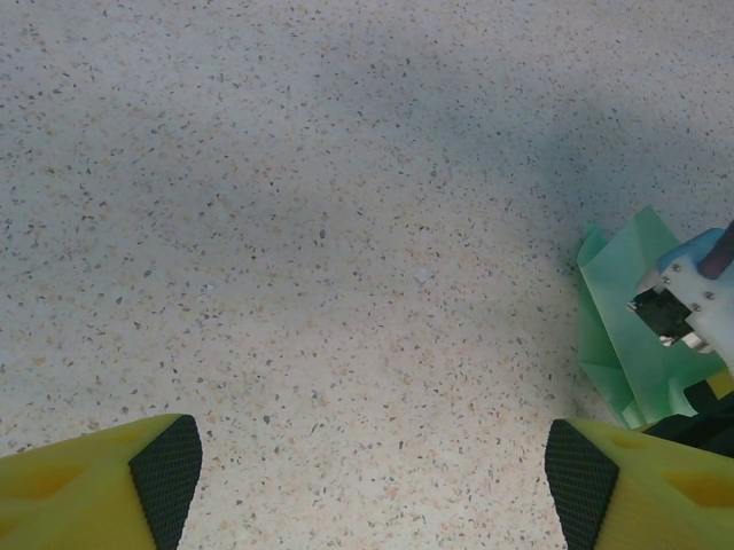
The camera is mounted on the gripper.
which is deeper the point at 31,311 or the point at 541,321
the point at 541,321
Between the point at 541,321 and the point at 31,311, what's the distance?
0.281 m
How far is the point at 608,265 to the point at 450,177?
0.119 m
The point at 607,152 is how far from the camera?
0.332 m
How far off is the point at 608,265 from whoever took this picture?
0.292 m
